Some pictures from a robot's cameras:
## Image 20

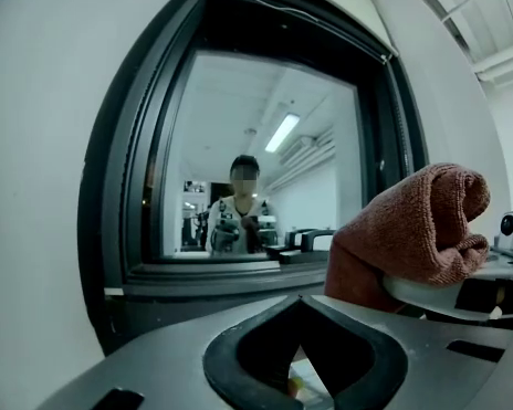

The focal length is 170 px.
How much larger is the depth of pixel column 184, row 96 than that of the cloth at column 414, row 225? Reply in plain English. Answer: 43.1 centimeters behind.
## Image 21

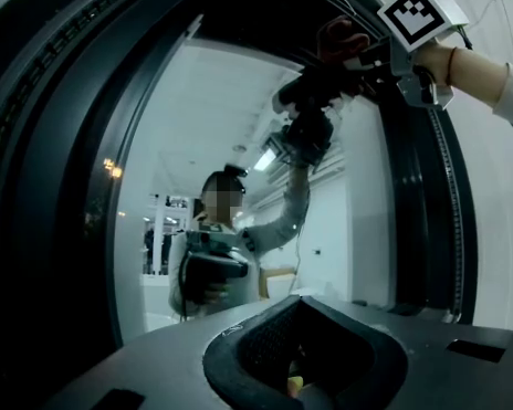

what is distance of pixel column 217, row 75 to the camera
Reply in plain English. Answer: Somewhere near 161.8 centimeters.
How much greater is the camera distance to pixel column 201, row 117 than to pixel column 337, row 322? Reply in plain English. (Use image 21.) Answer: Pixel column 201, row 117 is 222.7 centimeters farther back.
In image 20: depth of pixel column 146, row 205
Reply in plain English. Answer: I'd estimate 32.8 centimeters.
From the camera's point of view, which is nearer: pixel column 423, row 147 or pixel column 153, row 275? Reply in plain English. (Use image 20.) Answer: It's pixel column 153, row 275.
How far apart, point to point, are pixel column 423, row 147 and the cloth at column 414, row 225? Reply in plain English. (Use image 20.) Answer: Around 57.5 centimeters, point to point.
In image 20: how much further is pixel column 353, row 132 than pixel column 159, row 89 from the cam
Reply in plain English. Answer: Pixel column 353, row 132 is 35.7 centimeters farther back.
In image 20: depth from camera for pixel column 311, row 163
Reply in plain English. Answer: Looks like 335.3 centimeters.
